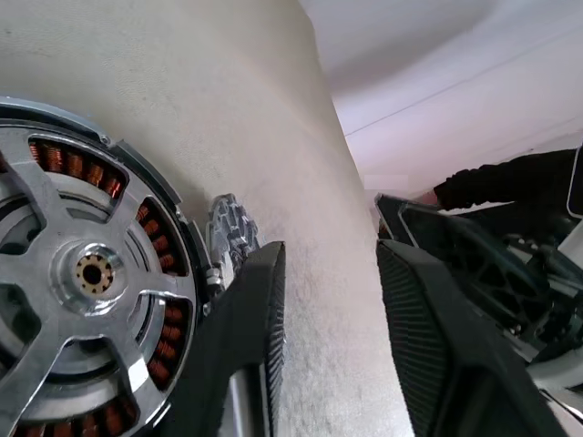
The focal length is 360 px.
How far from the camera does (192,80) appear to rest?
0.230 m

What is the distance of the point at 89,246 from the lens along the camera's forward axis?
10.3 centimetres

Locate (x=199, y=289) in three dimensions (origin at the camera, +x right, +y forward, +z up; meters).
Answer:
(-0.037, 0.140, -0.028)

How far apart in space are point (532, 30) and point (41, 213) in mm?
1056

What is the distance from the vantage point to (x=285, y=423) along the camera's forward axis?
0.557 ft

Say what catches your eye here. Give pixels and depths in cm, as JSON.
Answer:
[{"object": "spoked rotor", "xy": [92, 273], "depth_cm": 10.2}]

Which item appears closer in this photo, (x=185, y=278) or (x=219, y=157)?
(x=185, y=278)

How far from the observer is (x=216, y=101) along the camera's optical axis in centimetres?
25.1

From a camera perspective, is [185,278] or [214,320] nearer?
[214,320]

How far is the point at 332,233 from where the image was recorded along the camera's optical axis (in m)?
0.376

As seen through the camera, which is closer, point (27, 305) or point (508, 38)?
point (27, 305)

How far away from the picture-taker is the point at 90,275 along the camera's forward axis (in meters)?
0.102

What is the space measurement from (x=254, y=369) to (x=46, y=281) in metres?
0.064

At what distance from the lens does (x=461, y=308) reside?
6.6 cm

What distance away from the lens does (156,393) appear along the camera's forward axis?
0.344 feet

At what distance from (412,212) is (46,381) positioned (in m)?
0.139

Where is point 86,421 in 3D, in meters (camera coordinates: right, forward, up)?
(-0.052, 0.090, -0.052)

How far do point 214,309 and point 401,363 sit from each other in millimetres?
45
